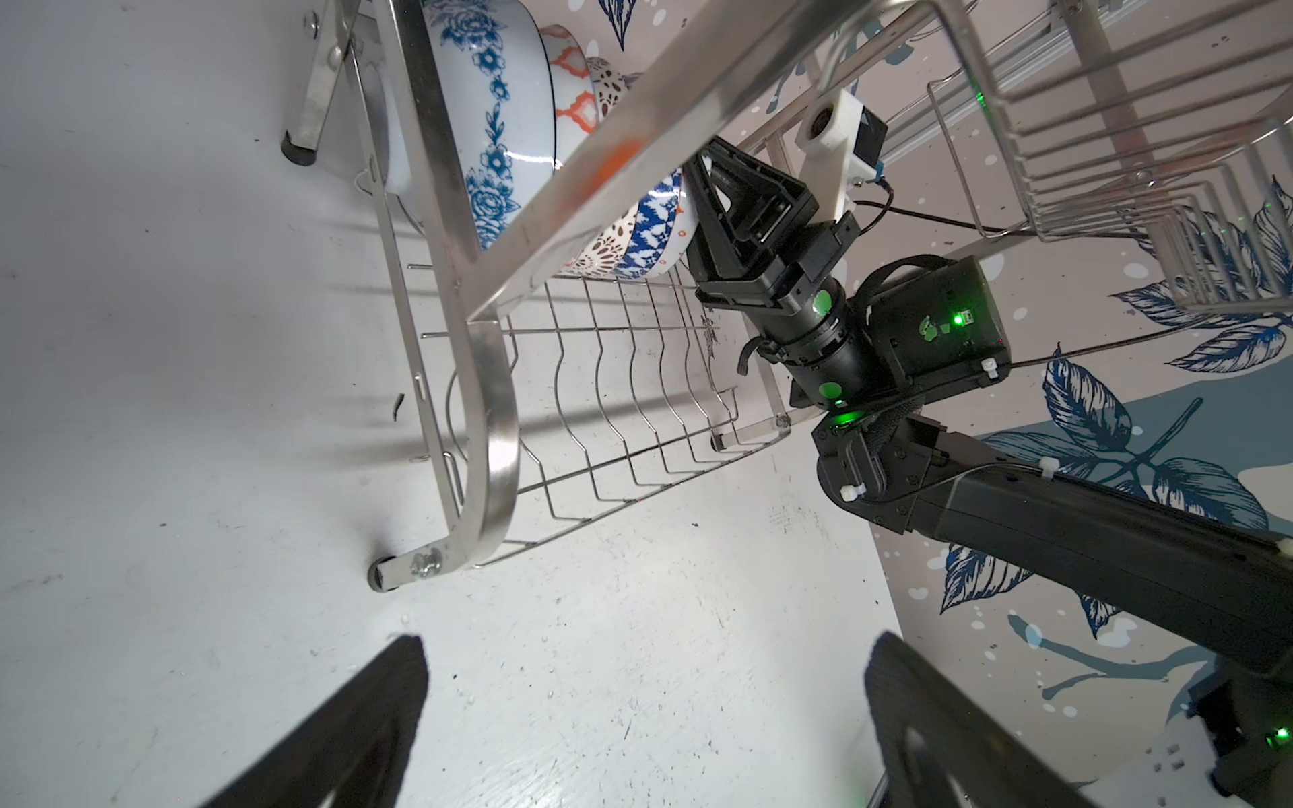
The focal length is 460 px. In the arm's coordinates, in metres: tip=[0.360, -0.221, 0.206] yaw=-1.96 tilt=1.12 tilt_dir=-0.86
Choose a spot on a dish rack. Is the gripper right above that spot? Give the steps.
Dish rack: at (499, 433)
Going straight down, the gripper lands at: (365, 647)
Error right in the picture ~ -0.016 m (as if seen from straight overhead; perspective puts the point's pixel right of the landing spot)
Error up in the picture ~ 0.056 m
Picture right, in the arm's axes = (cos(yaw), sin(yaw)) = (cos(-1.96), sin(-1.96)) = (-0.379, -0.925)
Picture up, in the arm's axes = (-sin(yaw), cos(yaw)) = (0.925, -0.379)
Move = error right * picture right + error up * picture up = -0.016 * (-0.379, -0.925) + 0.056 * (0.925, -0.379) = (0.058, -0.006) m
Target = tip + move = (0.360, -0.221) + (0.058, -0.006) = (0.418, -0.227) m
Length of the move = sqrt(0.058**2 + (-0.006)**2) = 0.058 m
Lined up (within 0.02 m)? 0.058 >= 0.02, so no
